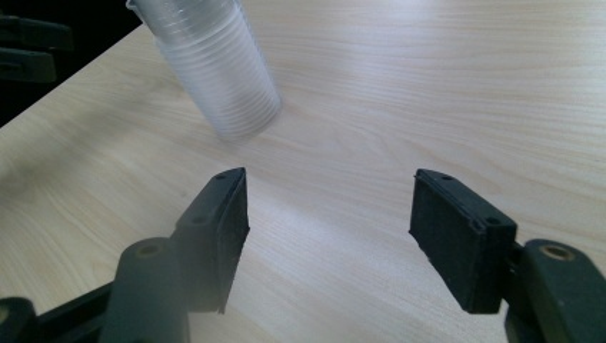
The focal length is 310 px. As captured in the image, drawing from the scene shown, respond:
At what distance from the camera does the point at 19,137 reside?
41.3 centimetres

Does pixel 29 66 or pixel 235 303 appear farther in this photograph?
pixel 29 66

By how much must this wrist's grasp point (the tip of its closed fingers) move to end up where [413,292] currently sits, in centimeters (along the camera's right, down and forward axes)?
(4.8, 5.6, 4.6)

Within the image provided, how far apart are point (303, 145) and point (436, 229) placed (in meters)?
0.17

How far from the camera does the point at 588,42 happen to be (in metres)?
0.23

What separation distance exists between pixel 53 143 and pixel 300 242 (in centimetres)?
35.9

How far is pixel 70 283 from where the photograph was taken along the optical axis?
22.8 cm

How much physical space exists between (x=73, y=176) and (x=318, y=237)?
27.6 cm

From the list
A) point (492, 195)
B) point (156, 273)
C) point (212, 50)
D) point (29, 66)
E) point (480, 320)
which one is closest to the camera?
point (156, 273)

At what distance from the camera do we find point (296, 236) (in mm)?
198

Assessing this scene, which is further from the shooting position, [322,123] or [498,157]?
[322,123]

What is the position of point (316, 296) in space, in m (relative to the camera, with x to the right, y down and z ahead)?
(0.008, 0.069, 0.171)

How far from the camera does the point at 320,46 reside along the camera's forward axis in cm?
33.1

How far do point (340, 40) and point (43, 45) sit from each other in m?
0.30

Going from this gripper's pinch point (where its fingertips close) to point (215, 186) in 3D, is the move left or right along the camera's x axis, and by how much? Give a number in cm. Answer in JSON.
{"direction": "left", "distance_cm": 3.4}

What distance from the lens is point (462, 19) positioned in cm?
28.8

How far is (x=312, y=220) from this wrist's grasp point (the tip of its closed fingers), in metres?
0.09

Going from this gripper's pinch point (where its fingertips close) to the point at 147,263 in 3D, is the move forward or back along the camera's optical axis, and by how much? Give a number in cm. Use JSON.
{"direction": "back", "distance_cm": 4.9}

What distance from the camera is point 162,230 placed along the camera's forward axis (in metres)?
0.23

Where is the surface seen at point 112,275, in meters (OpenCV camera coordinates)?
(-0.137, 0.075, 0.222)

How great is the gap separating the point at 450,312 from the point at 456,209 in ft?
0.32

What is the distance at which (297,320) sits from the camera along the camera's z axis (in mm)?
166

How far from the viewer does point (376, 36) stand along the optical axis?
0.31 meters

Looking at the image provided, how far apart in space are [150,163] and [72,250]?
9.3cm

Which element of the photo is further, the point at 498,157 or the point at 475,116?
the point at 475,116

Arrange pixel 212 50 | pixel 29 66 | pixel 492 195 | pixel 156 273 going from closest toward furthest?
1. pixel 156 273
2. pixel 492 195
3. pixel 212 50
4. pixel 29 66

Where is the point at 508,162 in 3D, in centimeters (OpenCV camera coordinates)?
(12.5, -0.5, 18.7)
